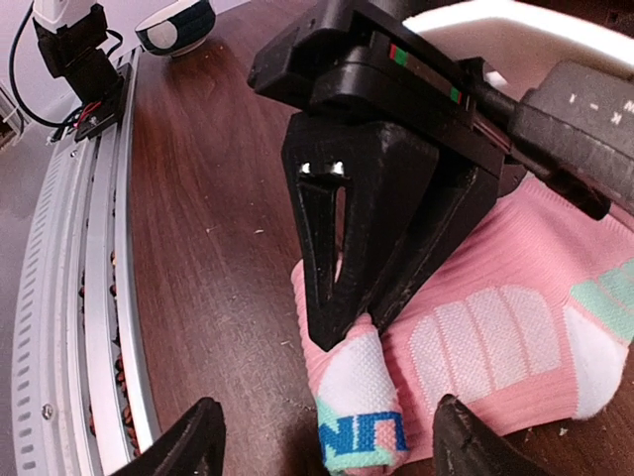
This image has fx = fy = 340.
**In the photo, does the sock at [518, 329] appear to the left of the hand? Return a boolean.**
false

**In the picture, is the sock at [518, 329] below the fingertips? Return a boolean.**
false

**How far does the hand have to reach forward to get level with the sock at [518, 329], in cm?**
approx. 2.2 cm

